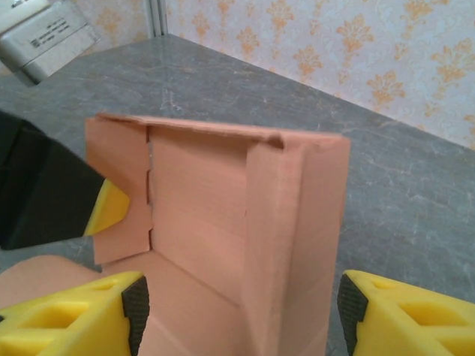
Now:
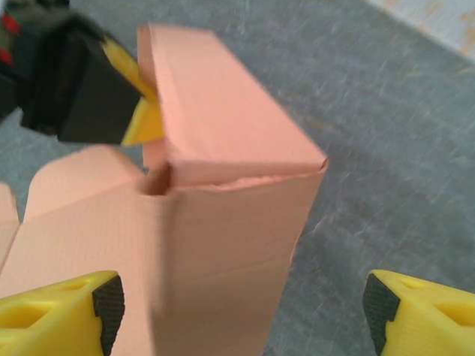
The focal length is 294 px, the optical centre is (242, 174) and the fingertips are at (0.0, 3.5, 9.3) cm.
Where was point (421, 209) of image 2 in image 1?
[407, 252]
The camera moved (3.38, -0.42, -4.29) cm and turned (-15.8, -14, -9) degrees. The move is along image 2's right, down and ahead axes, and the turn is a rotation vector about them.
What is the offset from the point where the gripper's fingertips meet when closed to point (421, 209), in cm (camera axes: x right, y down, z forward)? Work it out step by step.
In image 1: (407, 252)
Lens distortion: small
Corrected for the turn = (407, 252) rotated by (15.8, 14, 9) degrees = (495, 209)
Shift in x = 495 - 421 = 74 px
Pixels from centre = 495 - 242 = 253 px
Depth = (focal length · move right - pixels from centre · move ahead) / shift = (294 · 3.38 - 253 · (-4.29)) / 74 = (993.72 - (-1085.37)) / 74 = 2079.09 / 74 = 28.1 cm
Right of the camera ≈ 17.3 cm
Down from the camera ≈ 3.5 cm
Offset = (right, down, depth) - fingertips = (17.3, 3.5, 28.1) - (0.0, 3.5, 9.3) = (17.3, 0.0, 18.8) cm
If I closed now, would that point be between the fingertips? no
